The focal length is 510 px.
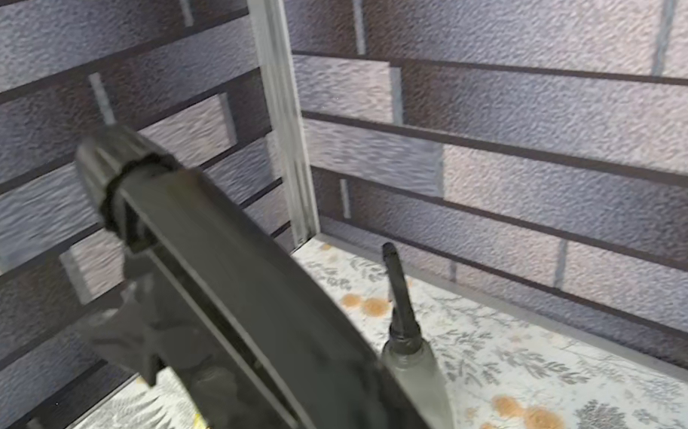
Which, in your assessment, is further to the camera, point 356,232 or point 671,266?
point 356,232

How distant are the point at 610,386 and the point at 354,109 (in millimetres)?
470

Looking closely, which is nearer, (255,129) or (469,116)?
(469,116)

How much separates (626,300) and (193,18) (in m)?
0.650

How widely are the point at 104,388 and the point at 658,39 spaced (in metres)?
0.774

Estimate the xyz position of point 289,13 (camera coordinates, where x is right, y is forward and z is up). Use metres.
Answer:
(-0.083, 0.763, 0.279)

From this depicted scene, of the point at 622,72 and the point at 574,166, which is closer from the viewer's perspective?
the point at 622,72

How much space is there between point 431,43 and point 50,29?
1.451ft

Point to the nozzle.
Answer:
(215,284)

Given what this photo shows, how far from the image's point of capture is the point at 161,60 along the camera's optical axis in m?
0.661

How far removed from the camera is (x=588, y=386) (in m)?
0.585

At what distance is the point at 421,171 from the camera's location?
2.423 feet

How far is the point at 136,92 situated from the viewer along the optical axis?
641 millimetres

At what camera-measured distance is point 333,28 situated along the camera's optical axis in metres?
0.724

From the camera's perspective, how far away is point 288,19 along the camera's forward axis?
0.768m

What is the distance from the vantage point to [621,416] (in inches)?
21.63

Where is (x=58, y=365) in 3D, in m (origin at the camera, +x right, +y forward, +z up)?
(-0.375, 0.637, -0.185)

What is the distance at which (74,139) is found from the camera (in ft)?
1.939
